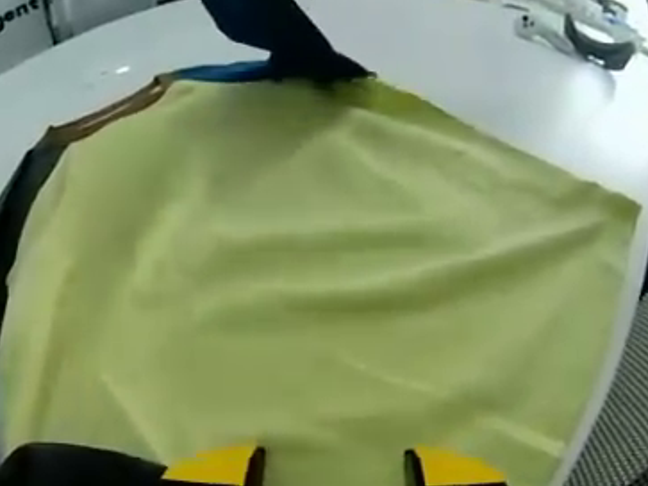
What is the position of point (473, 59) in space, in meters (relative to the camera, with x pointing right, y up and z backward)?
(0.195, 0.245, -0.430)

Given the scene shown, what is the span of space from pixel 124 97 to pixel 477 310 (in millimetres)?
379

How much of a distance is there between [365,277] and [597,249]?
14.9 cm

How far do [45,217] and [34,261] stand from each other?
48mm

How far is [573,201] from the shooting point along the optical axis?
0.702ft

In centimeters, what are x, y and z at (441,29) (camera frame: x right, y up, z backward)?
(19.8, 36.8, -55.1)

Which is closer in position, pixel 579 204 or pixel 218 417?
pixel 218 417

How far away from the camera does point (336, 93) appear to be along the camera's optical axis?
29.9cm

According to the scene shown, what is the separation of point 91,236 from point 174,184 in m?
0.058

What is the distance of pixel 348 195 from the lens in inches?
8.20

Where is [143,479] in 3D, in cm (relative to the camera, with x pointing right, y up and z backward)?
(-5.9, -7.5, -9.5)

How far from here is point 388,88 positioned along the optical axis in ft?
0.971

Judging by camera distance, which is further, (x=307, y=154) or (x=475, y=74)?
(x=475, y=74)

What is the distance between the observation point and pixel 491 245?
18.2 centimetres

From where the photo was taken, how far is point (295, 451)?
11.4cm

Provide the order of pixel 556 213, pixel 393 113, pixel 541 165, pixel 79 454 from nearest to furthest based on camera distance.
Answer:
pixel 79 454
pixel 556 213
pixel 541 165
pixel 393 113

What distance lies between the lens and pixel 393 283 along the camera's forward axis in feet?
0.542

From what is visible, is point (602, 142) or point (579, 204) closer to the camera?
point (579, 204)

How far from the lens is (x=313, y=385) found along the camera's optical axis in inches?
5.19

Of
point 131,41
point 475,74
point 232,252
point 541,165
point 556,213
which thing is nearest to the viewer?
point 232,252

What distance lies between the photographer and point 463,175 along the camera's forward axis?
0.227 metres

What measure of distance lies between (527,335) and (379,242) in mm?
83

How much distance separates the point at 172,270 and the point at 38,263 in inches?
3.23
